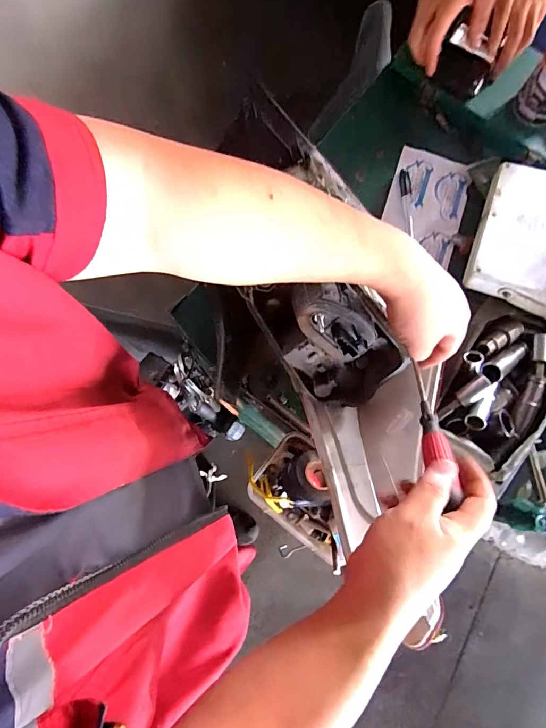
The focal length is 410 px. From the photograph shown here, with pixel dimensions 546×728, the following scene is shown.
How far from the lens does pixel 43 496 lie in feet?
0.741

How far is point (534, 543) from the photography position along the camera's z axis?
133.4 cm

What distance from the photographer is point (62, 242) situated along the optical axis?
24.3 cm

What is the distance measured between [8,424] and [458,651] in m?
1.565

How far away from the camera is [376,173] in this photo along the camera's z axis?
63.9 centimetres

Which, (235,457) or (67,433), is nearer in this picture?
(67,433)

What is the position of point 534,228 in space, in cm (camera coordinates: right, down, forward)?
(33.7, -17.3, 55.3)

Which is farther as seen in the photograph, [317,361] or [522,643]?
[522,643]

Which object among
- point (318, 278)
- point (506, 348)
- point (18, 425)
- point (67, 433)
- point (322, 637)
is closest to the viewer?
point (18, 425)

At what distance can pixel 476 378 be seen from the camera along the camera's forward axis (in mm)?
494

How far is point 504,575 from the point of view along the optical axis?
53.80 inches

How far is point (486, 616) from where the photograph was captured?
1.314 metres

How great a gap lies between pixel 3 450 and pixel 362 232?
0.278m

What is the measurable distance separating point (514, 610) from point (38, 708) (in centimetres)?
157.0

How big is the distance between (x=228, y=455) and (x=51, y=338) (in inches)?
45.72

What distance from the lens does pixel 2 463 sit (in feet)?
0.676

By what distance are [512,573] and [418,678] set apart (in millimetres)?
467

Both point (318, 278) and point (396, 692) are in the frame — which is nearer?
point (318, 278)

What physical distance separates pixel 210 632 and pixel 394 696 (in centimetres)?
132.8

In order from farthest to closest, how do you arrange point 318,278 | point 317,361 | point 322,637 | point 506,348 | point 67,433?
point 506,348 > point 317,361 > point 318,278 > point 322,637 > point 67,433

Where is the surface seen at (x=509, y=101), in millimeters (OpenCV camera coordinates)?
(336, -372, 621)

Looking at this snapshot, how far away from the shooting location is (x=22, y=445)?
0.714 feet

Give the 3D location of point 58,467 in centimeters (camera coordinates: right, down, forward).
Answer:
(-12.8, 6.2, 23.7)
